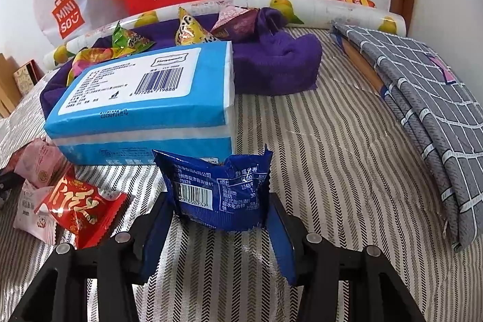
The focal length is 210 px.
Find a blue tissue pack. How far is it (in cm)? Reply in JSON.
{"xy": [146, 95], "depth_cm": 12.2}
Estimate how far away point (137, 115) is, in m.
0.119
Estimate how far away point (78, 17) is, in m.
0.332
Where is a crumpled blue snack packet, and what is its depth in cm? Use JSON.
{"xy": [218, 194], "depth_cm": 10.0}
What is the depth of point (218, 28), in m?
0.258
